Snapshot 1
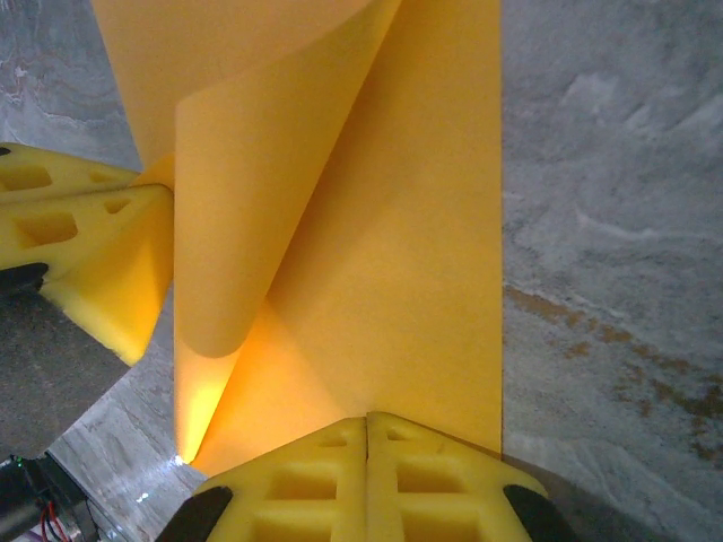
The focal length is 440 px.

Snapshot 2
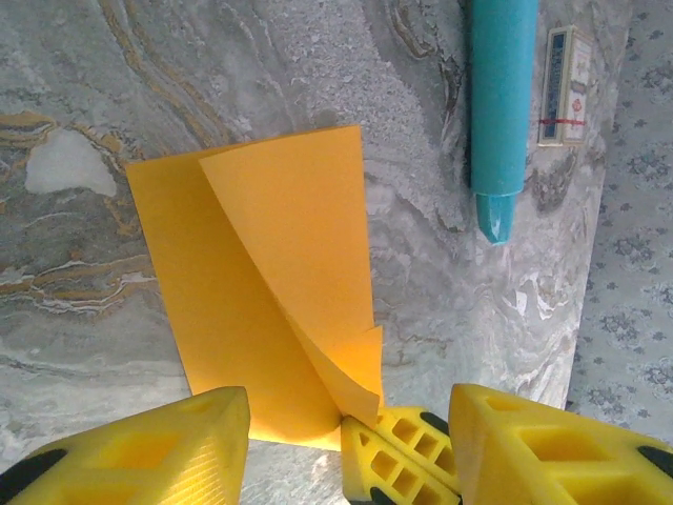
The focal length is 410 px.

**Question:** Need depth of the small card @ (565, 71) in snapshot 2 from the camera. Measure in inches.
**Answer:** 12.7 inches

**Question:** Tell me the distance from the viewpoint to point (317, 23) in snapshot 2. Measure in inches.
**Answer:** 6.4 inches

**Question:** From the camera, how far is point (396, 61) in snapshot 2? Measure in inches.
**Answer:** 7.9 inches

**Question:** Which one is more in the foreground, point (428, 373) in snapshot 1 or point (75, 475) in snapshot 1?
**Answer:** point (428, 373) in snapshot 1

